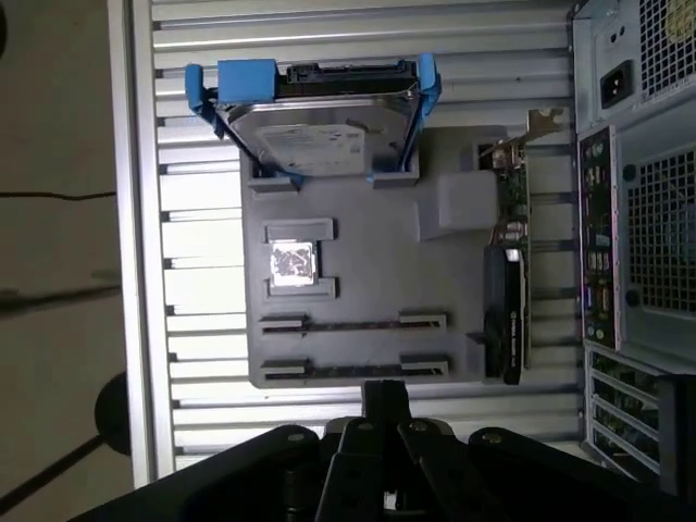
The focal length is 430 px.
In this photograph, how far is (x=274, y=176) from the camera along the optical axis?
32.5 centimetres

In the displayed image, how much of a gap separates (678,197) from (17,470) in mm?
1597

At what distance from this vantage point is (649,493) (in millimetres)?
82

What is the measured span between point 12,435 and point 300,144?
1423mm

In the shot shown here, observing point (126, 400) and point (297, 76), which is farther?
point (126, 400)

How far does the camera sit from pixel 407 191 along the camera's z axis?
34.3 cm

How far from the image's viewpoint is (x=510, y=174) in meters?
0.286

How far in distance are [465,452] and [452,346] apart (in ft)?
0.843

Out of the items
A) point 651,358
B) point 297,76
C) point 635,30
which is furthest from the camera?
point 635,30

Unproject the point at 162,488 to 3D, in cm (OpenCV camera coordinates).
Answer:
(-3.6, 4.3, 8.3)

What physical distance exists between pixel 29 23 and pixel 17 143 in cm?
33.1

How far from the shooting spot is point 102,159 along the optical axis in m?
1.175

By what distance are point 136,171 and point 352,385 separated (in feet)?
0.832

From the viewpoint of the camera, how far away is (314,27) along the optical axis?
351mm

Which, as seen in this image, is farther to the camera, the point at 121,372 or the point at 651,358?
the point at 121,372

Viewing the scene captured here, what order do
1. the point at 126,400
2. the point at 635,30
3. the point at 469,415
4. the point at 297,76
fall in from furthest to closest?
1. the point at 126,400
2. the point at 469,415
3. the point at 635,30
4. the point at 297,76

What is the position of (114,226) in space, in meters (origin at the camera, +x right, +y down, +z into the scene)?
(-0.642, -0.107, 1.170)

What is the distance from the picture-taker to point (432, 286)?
13.56 inches

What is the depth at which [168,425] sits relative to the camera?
0.360 meters

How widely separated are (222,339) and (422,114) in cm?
24.4

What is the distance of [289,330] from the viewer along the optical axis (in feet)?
1.091

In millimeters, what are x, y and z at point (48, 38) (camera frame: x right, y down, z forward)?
(-834, -630, 1181)

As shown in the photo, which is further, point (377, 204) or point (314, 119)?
point (377, 204)
